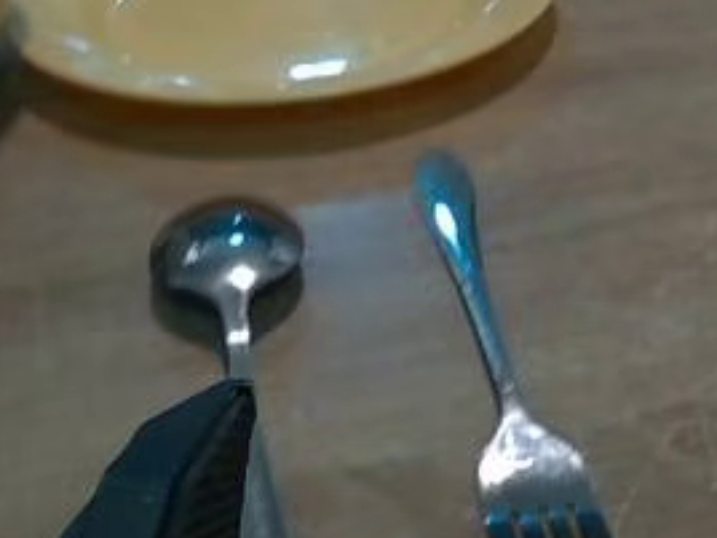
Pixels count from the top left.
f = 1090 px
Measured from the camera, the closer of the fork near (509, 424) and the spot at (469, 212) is the fork near (509, 424).
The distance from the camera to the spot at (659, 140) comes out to 13 inches.
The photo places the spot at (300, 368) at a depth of 10 inches.
